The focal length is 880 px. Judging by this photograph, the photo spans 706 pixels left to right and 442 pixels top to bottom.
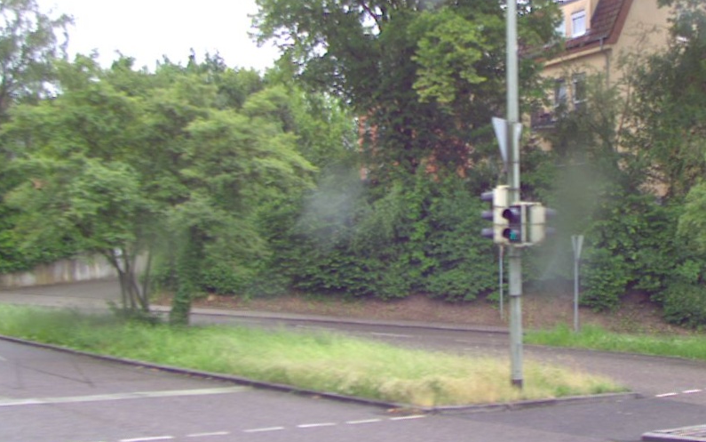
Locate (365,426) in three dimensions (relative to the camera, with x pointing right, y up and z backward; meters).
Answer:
(0.14, -2.28, -9.98)

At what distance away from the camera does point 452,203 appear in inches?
1217

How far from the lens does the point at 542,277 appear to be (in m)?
31.1

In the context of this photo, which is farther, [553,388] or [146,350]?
[146,350]

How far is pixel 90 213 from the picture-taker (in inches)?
738

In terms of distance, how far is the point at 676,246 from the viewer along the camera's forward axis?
99.5 feet

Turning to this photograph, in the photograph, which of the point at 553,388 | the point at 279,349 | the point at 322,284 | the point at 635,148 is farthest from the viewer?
the point at 635,148

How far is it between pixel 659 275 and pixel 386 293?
966 cm

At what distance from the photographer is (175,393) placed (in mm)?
12640

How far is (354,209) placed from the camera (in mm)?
34306

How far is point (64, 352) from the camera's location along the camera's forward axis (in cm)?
1794

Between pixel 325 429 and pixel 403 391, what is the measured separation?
2626 millimetres

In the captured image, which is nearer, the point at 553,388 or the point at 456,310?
the point at 553,388

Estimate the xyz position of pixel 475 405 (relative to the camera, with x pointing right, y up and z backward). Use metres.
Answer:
(1.71, -2.47, -12.03)

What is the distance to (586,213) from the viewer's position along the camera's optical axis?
3087 centimetres

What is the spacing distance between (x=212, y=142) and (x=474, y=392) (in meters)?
8.70

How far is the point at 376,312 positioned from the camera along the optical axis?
31.5 meters

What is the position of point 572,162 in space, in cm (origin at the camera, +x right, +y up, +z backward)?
(995, 253, -3988)

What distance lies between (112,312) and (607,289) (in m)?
17.2

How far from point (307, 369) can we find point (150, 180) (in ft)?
28.7

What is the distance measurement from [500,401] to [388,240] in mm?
19873

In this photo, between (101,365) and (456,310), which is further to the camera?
(456,310)

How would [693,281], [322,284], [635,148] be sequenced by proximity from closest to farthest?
[693,281] → [322,284] → [635,148]
